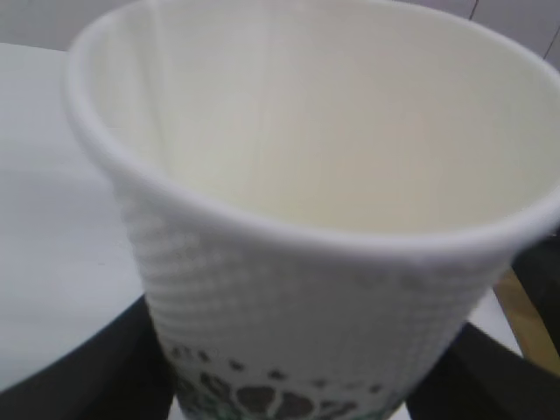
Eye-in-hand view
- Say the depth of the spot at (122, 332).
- 3.0 inches
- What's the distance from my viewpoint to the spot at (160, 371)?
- 3.4 inches
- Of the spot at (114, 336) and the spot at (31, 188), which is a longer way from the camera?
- The spot at (31, 188)
